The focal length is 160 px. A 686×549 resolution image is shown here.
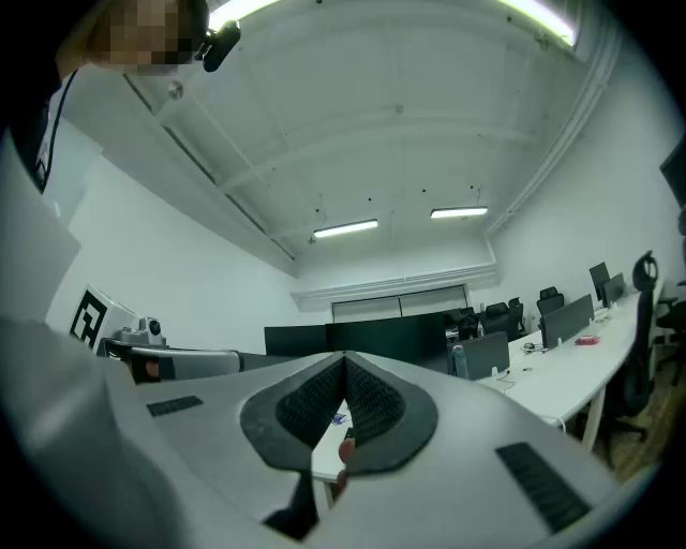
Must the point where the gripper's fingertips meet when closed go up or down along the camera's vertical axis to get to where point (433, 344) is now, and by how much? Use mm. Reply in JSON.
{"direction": "down", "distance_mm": 322}

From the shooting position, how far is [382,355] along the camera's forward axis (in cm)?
72.7

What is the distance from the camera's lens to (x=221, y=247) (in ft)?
7.481

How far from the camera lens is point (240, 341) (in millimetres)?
2233

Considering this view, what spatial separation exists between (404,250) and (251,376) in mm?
4233

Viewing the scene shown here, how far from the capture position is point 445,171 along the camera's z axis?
2.401m

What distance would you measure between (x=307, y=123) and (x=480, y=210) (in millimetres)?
3294

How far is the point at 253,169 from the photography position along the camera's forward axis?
2053mm

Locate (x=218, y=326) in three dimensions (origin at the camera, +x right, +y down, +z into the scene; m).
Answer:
(-1.840, 0.779, 1.911)

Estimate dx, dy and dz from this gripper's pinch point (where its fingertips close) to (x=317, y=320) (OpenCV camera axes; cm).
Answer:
(-78.3, 128.3, 429.3)

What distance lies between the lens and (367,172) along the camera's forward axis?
2.510m

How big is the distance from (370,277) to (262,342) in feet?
9.256

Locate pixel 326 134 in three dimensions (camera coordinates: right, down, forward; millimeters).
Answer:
(-270, -1898, 1821)

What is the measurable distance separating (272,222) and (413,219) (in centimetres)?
333.0

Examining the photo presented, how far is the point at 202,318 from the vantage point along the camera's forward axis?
169.1 cm

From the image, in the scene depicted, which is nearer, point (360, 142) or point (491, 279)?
point (360, 142)

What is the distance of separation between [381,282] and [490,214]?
330.3cm

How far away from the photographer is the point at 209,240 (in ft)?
6.739

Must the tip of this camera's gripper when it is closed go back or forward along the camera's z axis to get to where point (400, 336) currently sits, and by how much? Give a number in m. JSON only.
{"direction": "forward", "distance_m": 0.647}

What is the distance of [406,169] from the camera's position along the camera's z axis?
245.4cm

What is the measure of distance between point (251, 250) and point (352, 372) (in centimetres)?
354.3

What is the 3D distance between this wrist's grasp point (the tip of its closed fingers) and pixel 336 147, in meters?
2.531

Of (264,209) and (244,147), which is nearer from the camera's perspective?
(244,147)

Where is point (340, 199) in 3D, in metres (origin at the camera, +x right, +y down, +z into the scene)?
(-0.114, -1.456, 3.085)

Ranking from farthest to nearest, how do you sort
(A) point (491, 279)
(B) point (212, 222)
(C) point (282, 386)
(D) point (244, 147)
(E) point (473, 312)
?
(A) point (491, 279)
(E) point (473, 312)
(B) point (212, 222)
(D) point (244, 147)
(C) point (282, 386)

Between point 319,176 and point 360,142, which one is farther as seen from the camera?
point 319,176

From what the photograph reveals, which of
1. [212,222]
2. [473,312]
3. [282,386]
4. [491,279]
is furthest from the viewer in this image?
[491,279]
